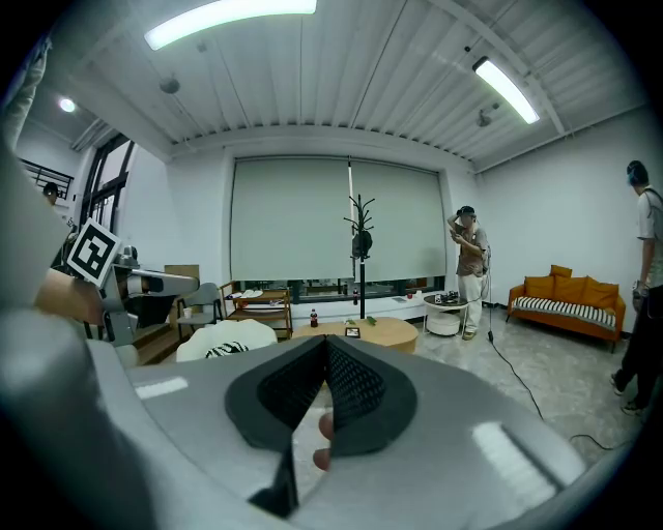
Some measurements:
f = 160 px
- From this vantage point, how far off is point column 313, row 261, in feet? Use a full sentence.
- Point column 313, row 261 appears at a camera distance of 6.8 ft.
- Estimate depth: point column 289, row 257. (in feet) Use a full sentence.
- Looking through the camera, point column 289, row 257 is about 6.7 ft away.
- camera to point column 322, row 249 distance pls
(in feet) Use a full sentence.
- The picture puts point column 322, row 249 at a depth of 6.8 ft.
